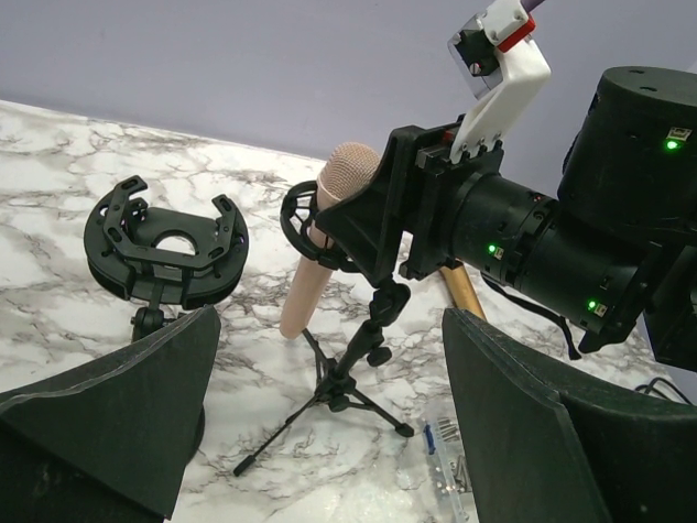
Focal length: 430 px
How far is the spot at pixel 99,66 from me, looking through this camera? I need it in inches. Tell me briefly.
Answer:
23.9 in.
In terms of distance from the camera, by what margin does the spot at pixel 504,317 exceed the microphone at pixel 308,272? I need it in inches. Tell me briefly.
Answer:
Looks like 12.0 in.
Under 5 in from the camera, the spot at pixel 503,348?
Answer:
yes
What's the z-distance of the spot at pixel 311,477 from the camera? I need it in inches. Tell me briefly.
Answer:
Close to 16.6 in.
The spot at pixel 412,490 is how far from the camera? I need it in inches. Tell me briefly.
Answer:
17.8 in, roughly.
